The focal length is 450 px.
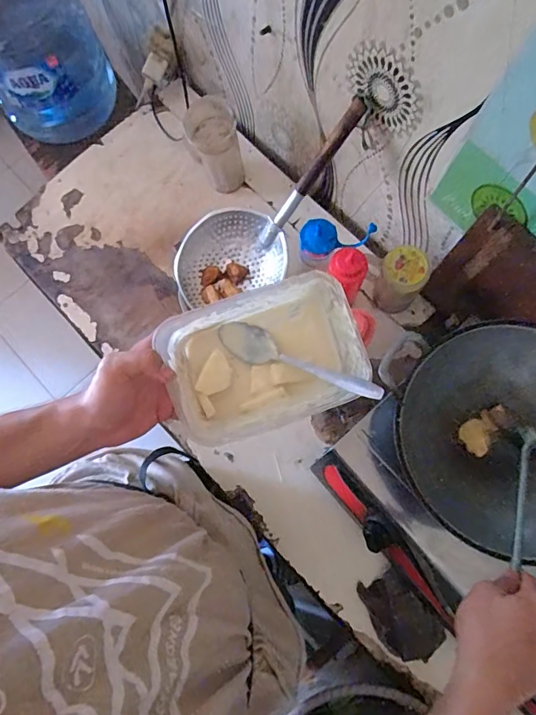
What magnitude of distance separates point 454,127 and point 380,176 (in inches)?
7.23

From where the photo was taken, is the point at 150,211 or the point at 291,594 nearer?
the point at 150,211

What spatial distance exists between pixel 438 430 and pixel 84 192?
80.2cm

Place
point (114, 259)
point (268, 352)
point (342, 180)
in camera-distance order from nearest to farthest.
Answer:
point (268, 352), point (342, 180), point (114, 259)

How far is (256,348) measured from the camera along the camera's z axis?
1.487 feet

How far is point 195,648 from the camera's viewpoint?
0.304m

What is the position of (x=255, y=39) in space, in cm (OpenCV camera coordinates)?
(-2.0, -49.2, 70.3)

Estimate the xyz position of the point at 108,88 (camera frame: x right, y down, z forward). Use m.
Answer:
(-0.359, -0.606, 1.026)

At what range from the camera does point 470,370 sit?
26.56 inches

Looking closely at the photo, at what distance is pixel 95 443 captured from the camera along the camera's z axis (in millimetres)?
413

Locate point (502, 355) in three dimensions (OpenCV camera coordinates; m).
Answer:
(0.336, -0.002, 0.651)

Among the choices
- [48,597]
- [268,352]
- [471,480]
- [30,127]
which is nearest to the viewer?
[48,597]

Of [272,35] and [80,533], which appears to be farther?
[272,35]

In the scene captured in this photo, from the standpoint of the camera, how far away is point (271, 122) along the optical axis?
2.779 feet

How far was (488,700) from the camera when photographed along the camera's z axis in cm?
34.8

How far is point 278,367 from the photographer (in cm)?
45.2

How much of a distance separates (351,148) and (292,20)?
191mm

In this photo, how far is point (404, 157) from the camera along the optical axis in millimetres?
650

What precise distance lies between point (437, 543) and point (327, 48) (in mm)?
701

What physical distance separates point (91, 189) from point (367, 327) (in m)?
0.619

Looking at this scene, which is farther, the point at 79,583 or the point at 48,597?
the point at 79,583

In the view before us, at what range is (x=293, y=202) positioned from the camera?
724mm

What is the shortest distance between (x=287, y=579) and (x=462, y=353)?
0.895 meters
